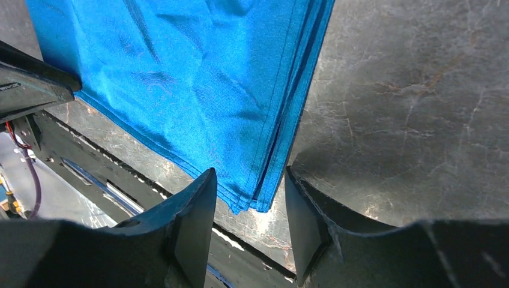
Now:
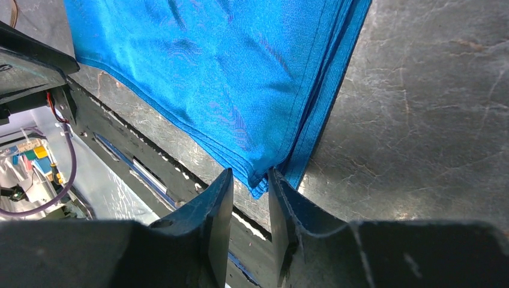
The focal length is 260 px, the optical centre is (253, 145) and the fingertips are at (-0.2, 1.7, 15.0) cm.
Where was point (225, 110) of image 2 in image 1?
[200, 136]
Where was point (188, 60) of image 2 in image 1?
[165, 91]
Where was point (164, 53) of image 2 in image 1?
[141, 84]
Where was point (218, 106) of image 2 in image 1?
[194, 132]
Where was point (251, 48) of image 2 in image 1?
[223, 82]
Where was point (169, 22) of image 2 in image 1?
[145, 56]
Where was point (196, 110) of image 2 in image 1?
[174, 135]
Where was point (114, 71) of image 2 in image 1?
[90, 98]
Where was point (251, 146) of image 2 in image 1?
[227, 166]
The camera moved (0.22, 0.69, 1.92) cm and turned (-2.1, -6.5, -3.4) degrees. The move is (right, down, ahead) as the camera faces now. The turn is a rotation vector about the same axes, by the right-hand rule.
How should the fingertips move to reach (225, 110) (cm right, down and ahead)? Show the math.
Same point in image 1: (200, 136)
Lens distortion: small
With the camera's turn undone = (200, 136) rotated by (2.1, 6.5, 3.4) degrees = (231, 124)
Shift in y = 124 − 110 = 14 px
Pixels from centre = 124 − 145 = -21 px
Depth = (focal length × move down − pixels from centre × move ahead) ÷ shift = (260 × 0.69 − (-21) × 1.92) ÷ 14 = (179.4 − (-40.32)) ÷ 14 = 219.72 ÷ 14 = 15.7 cm
Right of the camera = (x − centre x) × depth ÷ focal length = (225 − 253) × 15.7 ÷ 260 = -1.7 cm
Down from the camera = (y − centre y) × depth ÷ focal length = (110 − 145) × 15.7 ÷ 260 = -2.1 cm
From the fingertips = (right, down, depth) − fingertips = (-1.7, -2.1, 15.7) − (-0.2, 1.7, 15.0) = (-1.5, -3.8, 0.7) cm
Would the fingertips close on that exact spot? no
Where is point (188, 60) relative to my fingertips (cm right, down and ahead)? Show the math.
Same point in image 1: (165, 91)
Lens distortion: small
With the camera's turn undone = (165, 91) rotated by (2.1, 6.5, 3.4) degrees = (200, 79)
Shift in y = 79 − 60 = 19 px
Pixels from centre = 79 − 145 = -66 px
Depth = (focal length × move down − pixels from centre × move ahead) ÷ shift = (260 × 0.69 − (-66) × 1.92) ÷ 19 = (179.4 − (-126.72)) ÷ 19 = 306.12 ÷ 19 = 16.1 cm
Right of the camera = (x − centre x) × depth ÷ focal length = (188 − 253) × 16.1 ÷ 260 = -4.0 cm
Down from the camera = (y − centre y) × depth ÷ focal length = (60 − 145) × 16.1 ÷ 260 = -5.3 cm
From the fingertips = (right, down, depth) − fingertips = (-4.0, -5.3, 16.1) − (-0.2, 1.7, 15.0) = (-3.8, -7.0, 1.1) cm
Would the fingertips close on that exact spot? no
